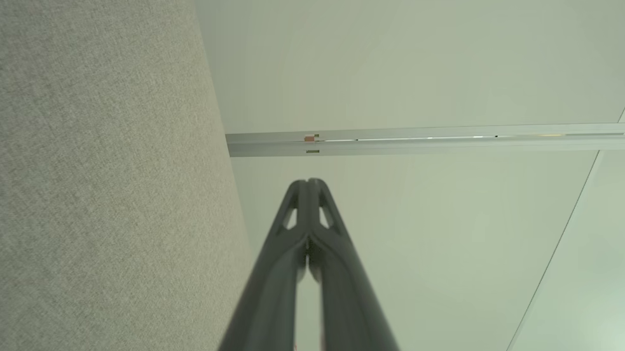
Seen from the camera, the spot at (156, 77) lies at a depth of 26.4 cm.
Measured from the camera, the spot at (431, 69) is 68.2 cm away.
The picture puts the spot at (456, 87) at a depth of 69.7 cm.
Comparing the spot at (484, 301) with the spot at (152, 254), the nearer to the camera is the spot at (152, 254).
